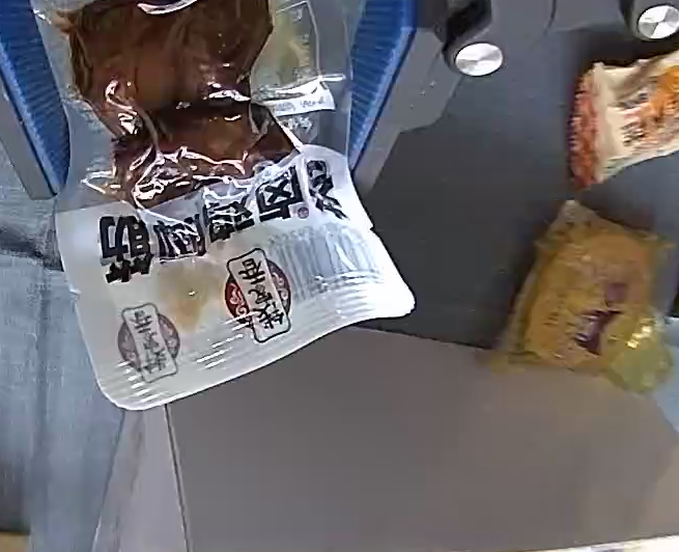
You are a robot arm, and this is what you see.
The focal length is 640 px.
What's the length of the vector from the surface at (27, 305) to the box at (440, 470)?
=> 0.160 meters
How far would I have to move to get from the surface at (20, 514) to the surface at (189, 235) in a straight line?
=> 0.227 meters
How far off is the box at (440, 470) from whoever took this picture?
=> 0.205 meters
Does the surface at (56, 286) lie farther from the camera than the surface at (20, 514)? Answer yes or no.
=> No
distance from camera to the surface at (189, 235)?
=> 0.126 meters
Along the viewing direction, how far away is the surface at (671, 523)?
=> 0.233 meters
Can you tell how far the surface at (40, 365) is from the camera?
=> 0.231 meters
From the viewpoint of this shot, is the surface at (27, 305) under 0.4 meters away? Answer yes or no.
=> Yes
